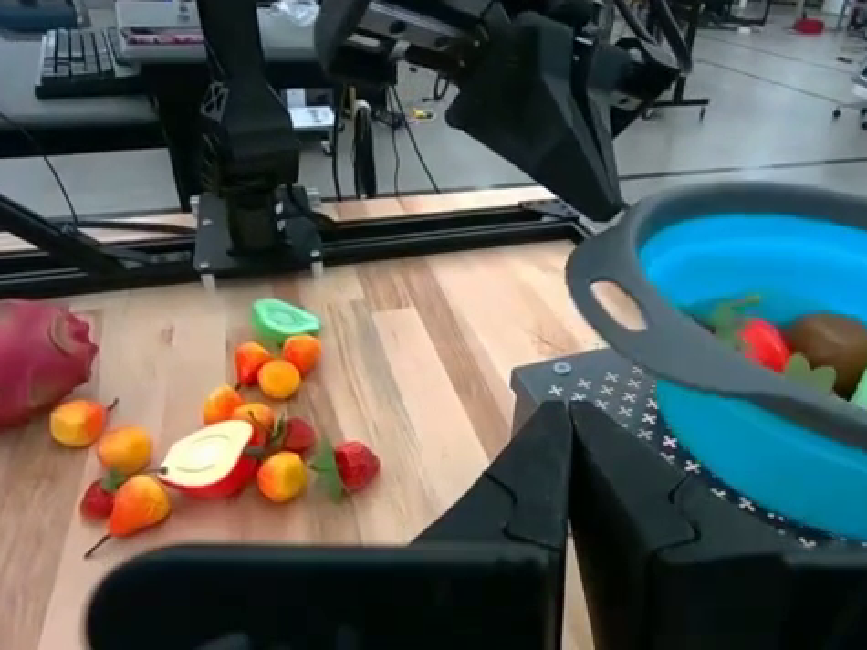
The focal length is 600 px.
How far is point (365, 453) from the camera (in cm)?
39.4
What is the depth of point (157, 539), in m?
0.35
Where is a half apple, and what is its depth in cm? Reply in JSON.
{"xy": [208, 466], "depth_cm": 37.1}
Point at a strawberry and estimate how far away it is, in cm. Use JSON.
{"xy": [99, 493], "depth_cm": 35.9}
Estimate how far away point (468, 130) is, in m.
0.26
